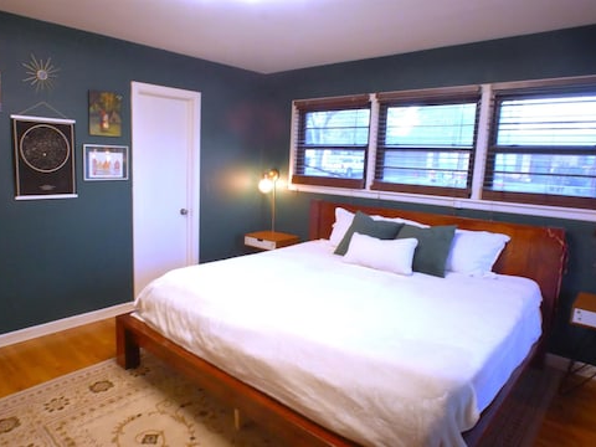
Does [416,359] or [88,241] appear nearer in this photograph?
[416,359]

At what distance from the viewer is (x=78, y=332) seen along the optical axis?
3263 mm

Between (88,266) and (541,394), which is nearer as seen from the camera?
(541,394)

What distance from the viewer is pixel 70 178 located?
10.4 feet

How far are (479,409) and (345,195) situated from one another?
272 cm

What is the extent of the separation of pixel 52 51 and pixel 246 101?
6.65 ft

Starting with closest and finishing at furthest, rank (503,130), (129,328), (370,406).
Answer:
(370,406) < (129,328) < (503,130)

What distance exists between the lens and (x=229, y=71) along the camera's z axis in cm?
431

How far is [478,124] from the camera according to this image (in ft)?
11.3

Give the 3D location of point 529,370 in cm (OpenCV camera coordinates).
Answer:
(166, 106, 314)

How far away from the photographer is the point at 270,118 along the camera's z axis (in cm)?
472

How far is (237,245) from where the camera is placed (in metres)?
4.72

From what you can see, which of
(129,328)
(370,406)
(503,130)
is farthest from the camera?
(503,130)

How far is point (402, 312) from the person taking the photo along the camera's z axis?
2236mm

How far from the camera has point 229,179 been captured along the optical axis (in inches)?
176

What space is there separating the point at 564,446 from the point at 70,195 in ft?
11.9

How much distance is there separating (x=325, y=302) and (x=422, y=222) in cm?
168

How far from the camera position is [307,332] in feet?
6.34

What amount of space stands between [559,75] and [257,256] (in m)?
2.53

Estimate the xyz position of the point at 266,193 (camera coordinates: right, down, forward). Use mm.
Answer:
(-382, -359, 4876)

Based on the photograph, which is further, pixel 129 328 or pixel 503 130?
pixel 503 130

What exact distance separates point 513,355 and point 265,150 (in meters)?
3.34

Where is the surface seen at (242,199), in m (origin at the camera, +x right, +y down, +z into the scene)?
(-0.63, -0.28, 4.67)
